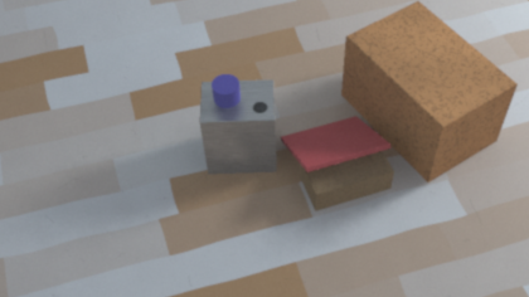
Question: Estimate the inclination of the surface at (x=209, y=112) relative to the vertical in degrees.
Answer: 90 degrees.

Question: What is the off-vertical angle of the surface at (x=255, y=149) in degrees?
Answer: 0 degrees.

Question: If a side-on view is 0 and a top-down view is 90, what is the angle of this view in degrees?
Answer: 51 degrees.

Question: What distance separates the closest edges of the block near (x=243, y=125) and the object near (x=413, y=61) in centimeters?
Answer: 8.0 cm.

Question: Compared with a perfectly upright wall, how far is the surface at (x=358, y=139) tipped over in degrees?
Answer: 61 degrees.

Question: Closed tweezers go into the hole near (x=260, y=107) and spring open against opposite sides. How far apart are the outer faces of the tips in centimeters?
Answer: 1.3 cm.

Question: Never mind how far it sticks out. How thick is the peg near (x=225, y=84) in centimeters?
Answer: 2.3 cm.

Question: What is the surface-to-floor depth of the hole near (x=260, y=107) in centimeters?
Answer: 1.2 cm.

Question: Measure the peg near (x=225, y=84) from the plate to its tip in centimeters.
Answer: 1.7 cm.

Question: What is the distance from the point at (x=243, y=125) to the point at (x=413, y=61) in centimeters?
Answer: 16.0 cm.

